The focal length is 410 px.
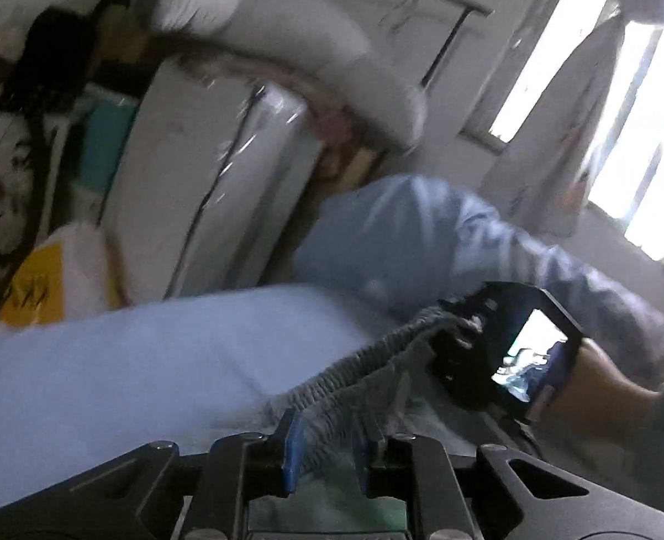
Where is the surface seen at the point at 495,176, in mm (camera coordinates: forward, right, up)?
(1150, 484, 289)

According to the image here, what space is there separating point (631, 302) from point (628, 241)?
0.62m

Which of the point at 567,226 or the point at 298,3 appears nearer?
the point at 298,3

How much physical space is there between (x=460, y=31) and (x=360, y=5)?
14.31 inches

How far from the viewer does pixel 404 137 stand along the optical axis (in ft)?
2.93

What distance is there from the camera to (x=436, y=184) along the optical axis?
0.86 metres

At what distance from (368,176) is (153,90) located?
25.24 inches

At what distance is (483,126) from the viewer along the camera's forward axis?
4.173ft

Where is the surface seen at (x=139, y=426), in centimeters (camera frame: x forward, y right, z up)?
(25.0, -13.5, -10.6)

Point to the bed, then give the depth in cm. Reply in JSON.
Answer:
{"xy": [40, 375], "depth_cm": 23.8}

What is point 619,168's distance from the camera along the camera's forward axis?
112.8cm

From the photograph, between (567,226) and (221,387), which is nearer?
(221,387)

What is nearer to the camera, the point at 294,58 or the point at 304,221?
the point at 294,58

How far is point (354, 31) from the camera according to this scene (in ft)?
2.92

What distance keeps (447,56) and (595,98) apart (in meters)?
0.52

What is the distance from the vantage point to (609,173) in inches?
45.06

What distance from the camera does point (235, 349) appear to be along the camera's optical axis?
39.9 centimetres

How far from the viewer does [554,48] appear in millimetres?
1153

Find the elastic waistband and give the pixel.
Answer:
(388, 347)
